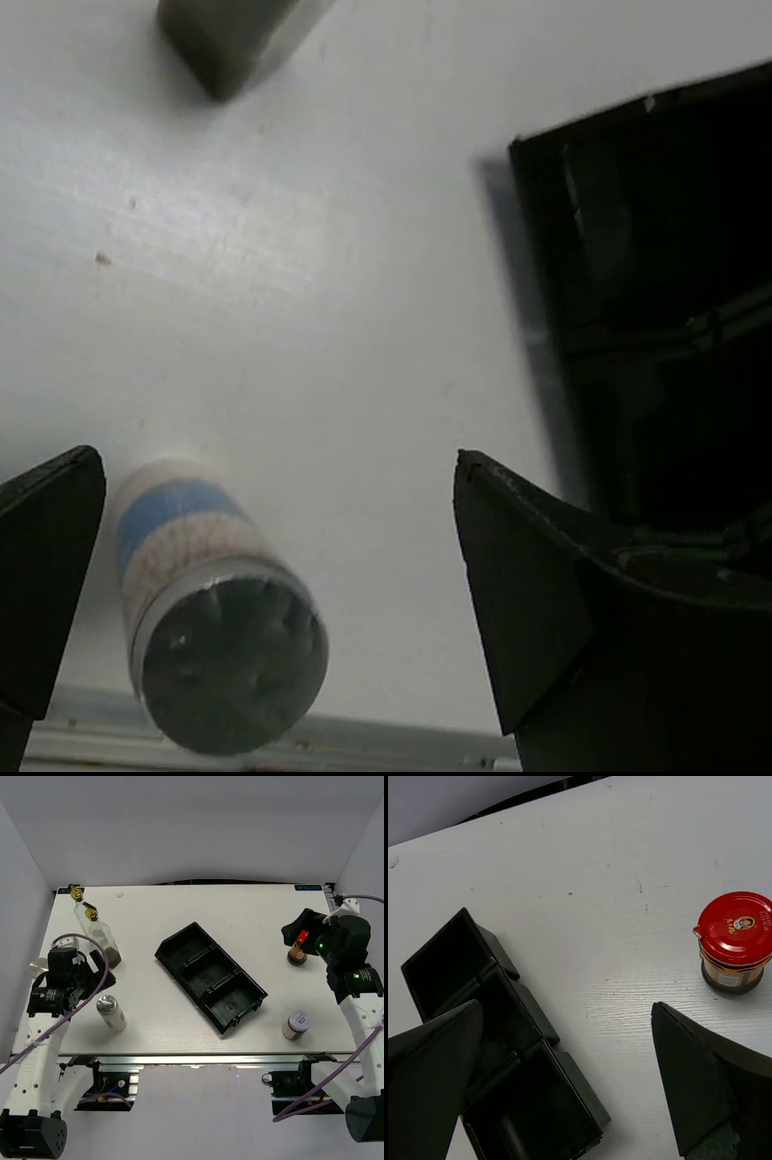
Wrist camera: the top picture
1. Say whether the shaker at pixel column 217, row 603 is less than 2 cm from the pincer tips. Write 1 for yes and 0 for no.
0
